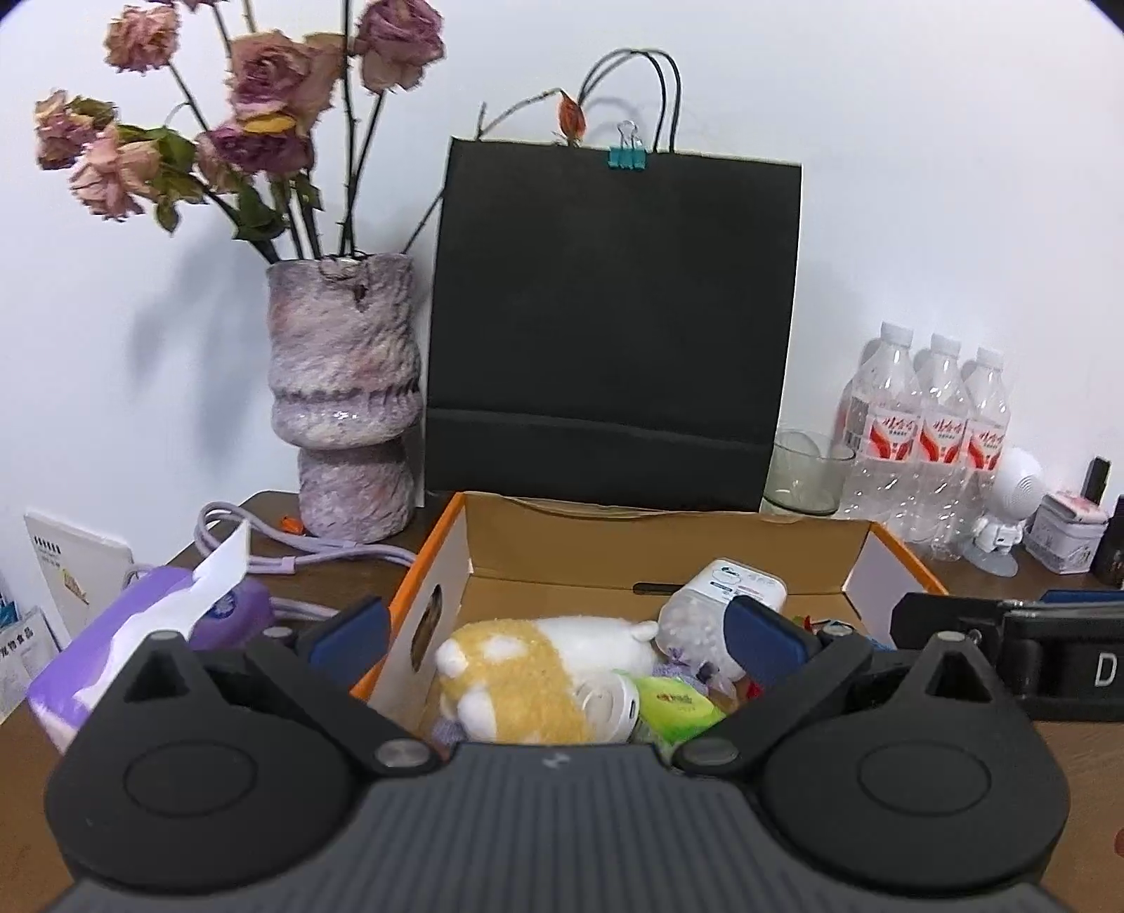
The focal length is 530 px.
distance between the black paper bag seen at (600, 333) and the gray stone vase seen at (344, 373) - 0.187 m
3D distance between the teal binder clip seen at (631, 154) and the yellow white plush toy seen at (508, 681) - 0.335 m
